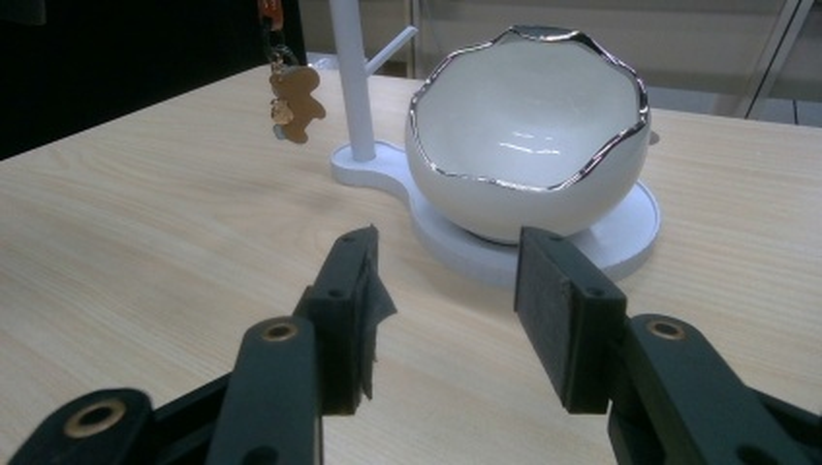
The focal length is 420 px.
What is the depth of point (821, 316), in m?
0.219
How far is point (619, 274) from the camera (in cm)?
24.2
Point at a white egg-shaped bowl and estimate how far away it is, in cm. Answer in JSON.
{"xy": [530, 126], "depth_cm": 28.1}
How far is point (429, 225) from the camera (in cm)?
27.4
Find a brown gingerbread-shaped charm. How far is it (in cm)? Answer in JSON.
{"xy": [295, 80], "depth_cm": 27.9}
